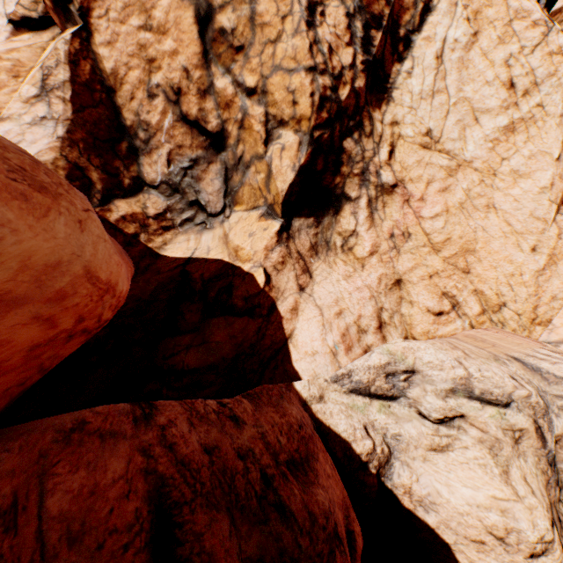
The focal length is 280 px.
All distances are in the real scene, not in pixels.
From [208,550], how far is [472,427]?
7314 mm

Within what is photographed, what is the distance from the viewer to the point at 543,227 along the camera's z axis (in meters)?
12.3

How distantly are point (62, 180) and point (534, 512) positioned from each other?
39.5 feet

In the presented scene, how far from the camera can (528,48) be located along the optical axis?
1322cm

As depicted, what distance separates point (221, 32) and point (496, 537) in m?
18.4

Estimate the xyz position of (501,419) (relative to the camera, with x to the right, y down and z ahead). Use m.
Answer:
(5.90, 3.68, 7.53)

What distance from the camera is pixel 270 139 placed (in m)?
11.8

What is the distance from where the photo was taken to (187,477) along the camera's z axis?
457 centimetres

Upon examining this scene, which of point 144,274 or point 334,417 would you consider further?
point 144,274

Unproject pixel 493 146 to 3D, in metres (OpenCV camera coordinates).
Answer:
(10.08, -6.43, 13.41)

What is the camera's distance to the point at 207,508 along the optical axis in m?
4.36

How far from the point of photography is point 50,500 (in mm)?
3900

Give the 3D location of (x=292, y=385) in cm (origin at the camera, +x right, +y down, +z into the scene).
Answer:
(32, 303, 817)

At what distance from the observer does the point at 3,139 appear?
4.21 metres

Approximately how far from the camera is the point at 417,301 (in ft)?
39.4

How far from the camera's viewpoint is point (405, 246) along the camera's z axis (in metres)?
12.5

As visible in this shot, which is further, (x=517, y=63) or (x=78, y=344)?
(x=517, y=63)

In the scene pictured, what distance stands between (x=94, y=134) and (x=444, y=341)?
16.3 m

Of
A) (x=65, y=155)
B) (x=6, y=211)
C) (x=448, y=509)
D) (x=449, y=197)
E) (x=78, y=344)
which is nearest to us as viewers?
(x=6, y=211)

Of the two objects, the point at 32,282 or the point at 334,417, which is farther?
the point at 334,417

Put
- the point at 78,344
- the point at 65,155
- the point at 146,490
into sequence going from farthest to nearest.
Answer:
1. the point at 65,155
2. the point at 78,344
3. the point at 146,490

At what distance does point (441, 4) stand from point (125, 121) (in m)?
15.6

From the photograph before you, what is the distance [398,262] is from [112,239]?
10.8m
